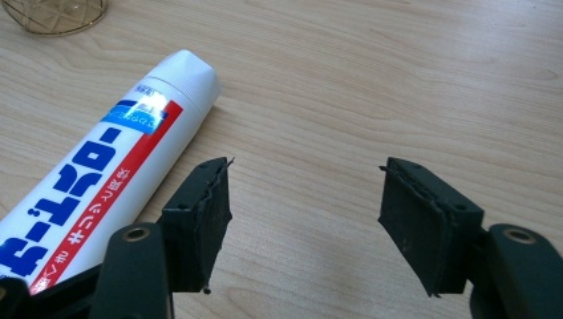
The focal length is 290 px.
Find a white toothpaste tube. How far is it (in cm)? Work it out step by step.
Position in the image: (86, 201)
Edges: (78, 145), (142, 208)
Size in the image = √((142 - 78)² + (208 - 145)²) = 90 px
Actual size ≈ 4.1 cm
Distance = focal length · actual size / size in the image = 290 · 4.1 / 90 = 13.2 cm
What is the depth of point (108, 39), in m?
0.23
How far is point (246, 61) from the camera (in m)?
0.21
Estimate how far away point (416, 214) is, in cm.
8.1
